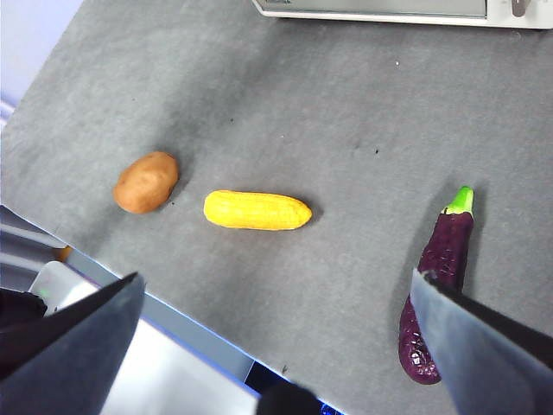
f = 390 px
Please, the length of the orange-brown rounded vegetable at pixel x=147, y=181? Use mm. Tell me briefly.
around 91 millimetres
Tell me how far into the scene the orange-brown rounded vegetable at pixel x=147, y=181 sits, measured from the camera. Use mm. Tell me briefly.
I'd estimate 499 millimetres.
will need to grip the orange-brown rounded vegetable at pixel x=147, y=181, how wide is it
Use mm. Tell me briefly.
About 63 millimetres, judging by the image.
